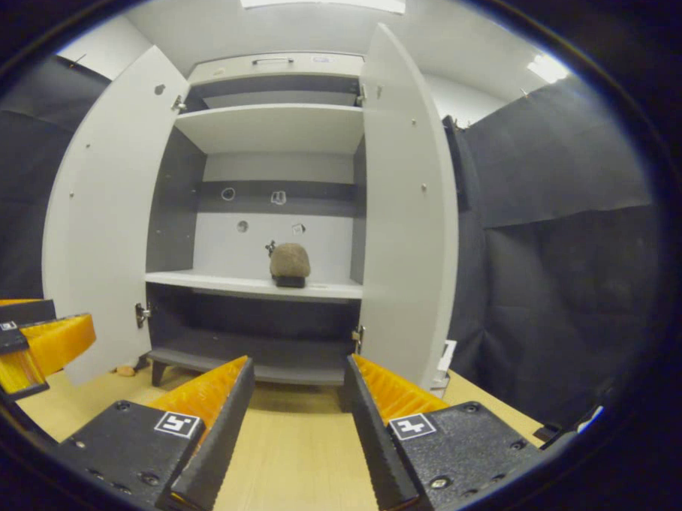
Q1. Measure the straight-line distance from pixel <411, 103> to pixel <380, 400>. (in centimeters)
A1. 31.6 centimeters

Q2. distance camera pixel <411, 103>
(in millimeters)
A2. 223 millimeters

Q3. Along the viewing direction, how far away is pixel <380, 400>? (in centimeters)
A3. 9.2 centimeters

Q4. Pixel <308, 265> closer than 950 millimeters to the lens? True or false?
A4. true

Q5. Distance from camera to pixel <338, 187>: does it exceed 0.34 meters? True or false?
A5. true

